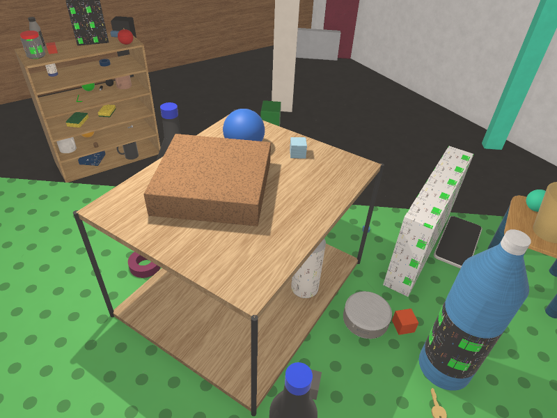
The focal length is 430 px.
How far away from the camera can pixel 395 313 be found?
0.790 meters

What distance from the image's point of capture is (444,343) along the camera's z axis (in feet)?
2.166

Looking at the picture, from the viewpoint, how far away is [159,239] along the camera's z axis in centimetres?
59.4

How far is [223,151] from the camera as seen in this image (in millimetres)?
686

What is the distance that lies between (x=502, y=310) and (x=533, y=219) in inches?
13.15

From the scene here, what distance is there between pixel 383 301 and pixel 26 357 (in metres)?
0.625

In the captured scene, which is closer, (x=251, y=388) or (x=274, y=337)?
(x=251, y=388)

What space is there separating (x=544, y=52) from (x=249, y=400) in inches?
101.39

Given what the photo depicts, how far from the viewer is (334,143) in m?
2.804

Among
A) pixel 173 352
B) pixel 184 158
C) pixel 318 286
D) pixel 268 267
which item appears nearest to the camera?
pixel 268 267

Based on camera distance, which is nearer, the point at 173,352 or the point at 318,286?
the point at 173,352

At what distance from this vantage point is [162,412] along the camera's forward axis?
0.668m

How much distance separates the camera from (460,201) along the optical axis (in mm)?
2405

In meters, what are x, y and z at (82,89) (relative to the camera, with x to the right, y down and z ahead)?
(-1.069, -0.651, 2.362)

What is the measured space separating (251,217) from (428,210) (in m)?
0.341

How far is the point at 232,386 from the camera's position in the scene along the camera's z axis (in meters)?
0.691

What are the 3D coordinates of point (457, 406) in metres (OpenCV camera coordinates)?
(0.286, 0.316, 0.693)

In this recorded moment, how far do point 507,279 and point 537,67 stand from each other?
7.908ft

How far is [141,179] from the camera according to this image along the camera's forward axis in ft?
2.269

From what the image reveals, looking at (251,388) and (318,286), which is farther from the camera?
(318,286)

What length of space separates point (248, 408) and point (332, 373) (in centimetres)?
15.2

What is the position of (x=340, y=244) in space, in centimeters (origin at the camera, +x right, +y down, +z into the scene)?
(13.8, 7.8, 95.6)

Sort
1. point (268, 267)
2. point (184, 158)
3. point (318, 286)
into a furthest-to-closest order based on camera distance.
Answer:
point (318, 286), point (184, 158), point (268, 267)
